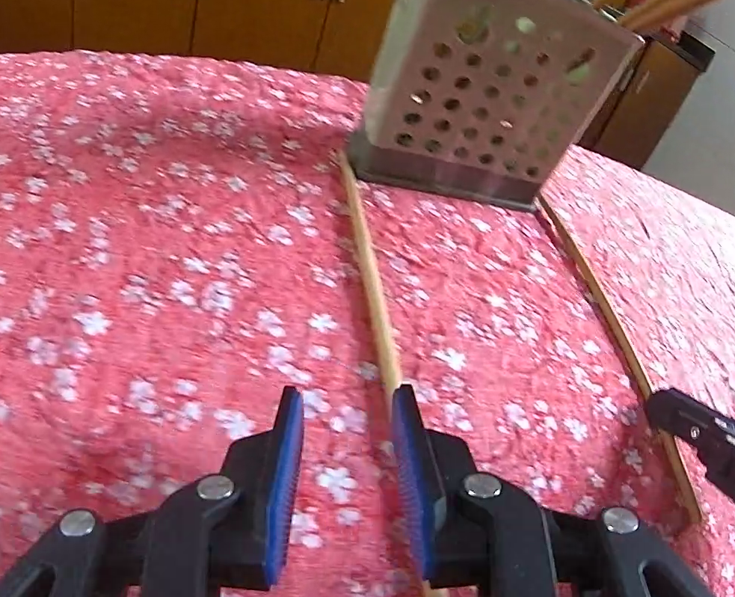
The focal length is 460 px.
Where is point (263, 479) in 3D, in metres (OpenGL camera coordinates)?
(-0.020, -0.035, -0.081)

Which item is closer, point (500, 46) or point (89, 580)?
point (89, 580)

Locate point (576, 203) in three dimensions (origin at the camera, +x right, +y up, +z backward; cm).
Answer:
(17.1, 7.7, -34.4)

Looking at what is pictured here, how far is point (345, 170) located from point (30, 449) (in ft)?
0.721

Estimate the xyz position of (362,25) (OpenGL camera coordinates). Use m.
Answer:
(-0.009, 0.823, -1.214)

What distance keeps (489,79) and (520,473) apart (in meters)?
0.196

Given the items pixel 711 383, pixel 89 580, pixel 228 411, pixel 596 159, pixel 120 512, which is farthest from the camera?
pixel 596 159

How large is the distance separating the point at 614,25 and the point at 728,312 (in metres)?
0.293

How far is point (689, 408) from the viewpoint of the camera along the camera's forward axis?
0.599ft

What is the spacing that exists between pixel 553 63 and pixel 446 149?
0.083 m

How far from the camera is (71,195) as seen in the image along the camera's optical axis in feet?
0.637

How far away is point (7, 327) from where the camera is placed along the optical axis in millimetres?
141

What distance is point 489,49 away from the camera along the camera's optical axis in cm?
20.8

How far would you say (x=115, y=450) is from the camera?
0.427ft

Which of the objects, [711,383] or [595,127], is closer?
[711,383]

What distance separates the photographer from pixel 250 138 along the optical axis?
267mm

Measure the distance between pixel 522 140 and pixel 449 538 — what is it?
0.247 m

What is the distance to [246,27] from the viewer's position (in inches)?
45.15

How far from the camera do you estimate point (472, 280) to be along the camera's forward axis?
0.238 metres

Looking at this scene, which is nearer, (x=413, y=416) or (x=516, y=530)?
(x=516, y=530)

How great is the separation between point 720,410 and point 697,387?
1.07 inches

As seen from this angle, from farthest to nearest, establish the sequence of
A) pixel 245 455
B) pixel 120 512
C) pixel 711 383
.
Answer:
pixel 711 383 → pixel 120 512 → pixel 245 455

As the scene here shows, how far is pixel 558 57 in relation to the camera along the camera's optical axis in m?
0.213
